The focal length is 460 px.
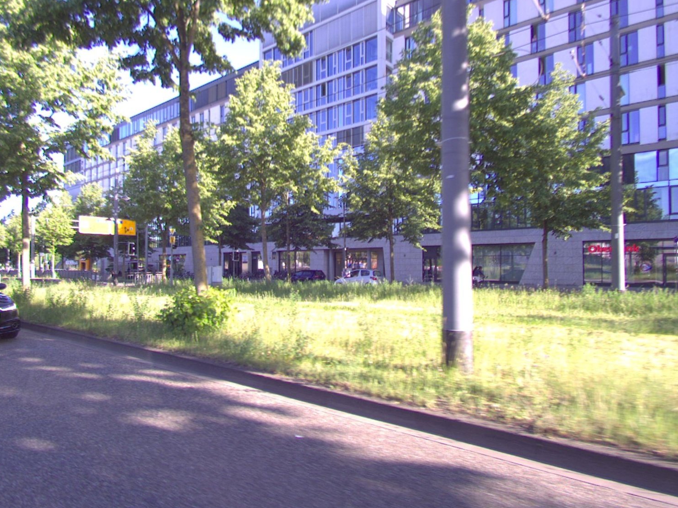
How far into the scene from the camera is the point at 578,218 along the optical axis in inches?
981

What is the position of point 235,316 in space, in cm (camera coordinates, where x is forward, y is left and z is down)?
(796, 185, 108)

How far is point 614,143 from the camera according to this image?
14.4 metres

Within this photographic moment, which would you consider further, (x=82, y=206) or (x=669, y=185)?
(x=82, y=206)

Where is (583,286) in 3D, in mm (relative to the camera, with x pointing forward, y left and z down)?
(37141, -19118, 2464)

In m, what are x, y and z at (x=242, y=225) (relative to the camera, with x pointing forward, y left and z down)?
(44.73, 9.67, -2.69)

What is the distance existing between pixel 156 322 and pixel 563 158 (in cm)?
1461

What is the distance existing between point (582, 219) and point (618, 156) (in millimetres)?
11664

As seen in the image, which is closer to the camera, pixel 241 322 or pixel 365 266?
pixel 241 322

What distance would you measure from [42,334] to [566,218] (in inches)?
941

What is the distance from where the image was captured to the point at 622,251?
14.3 metres

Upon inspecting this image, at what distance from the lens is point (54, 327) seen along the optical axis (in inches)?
376

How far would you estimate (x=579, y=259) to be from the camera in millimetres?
37297

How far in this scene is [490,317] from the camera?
12026mm

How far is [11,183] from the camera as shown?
48.3 ft

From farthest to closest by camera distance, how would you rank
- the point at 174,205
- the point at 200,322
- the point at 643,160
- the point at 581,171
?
1. the point at 643,160
2. the point at 174,205
3. the point at 581,171
4. the point at 200,322

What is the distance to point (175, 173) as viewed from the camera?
28.4 meters

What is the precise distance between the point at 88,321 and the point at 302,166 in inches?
548

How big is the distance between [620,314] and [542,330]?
7142 mm

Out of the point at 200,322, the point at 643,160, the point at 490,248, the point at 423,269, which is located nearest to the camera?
the point at 200,322

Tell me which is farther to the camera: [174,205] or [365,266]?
[365,266]

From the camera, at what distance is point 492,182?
16913 millimetres

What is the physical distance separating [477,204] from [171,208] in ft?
90.7
